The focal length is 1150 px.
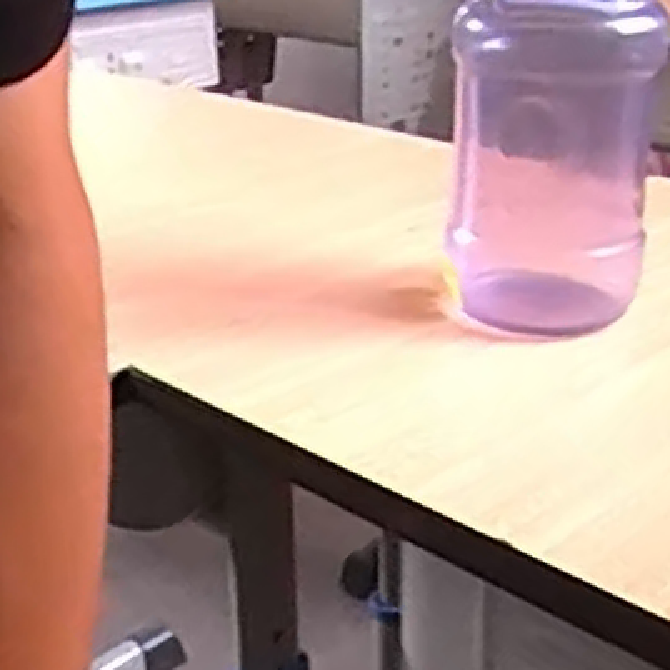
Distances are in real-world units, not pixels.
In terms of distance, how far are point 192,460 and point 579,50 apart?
35.1 cm

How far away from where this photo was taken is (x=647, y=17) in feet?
1.64

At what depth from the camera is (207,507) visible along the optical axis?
2.378 feet

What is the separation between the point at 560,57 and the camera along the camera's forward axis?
530mm

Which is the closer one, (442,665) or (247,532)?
(442,665)

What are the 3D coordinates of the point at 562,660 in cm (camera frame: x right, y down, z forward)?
(9.3, 13.3, 46.5)

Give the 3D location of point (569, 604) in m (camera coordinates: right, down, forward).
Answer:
(0.077, 0.089, 0.375)

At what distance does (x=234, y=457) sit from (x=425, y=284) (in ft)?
0.63

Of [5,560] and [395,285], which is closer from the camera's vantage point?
[5,560]

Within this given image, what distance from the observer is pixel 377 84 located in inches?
85.86

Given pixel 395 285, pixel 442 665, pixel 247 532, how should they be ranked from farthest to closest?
1. pixel 247 532
2. pixel 395 285
3. pixel 442 665

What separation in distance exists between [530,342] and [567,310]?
1.60 inches

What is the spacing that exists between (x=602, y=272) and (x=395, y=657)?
400 mm

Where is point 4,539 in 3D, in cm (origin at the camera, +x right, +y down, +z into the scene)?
(-9.2, 5.7, 32.1)

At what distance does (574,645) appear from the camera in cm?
45.7

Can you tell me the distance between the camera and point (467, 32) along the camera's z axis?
20.91 inches

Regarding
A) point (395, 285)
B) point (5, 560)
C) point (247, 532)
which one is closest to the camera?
point (5, 560)

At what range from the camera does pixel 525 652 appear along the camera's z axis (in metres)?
0.48

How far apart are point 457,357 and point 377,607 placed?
354mm

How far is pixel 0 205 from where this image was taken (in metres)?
0.30

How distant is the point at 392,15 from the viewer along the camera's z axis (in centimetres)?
216.7

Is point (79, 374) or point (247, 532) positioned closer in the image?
point (79, 374)

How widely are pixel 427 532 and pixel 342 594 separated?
3.430 ft
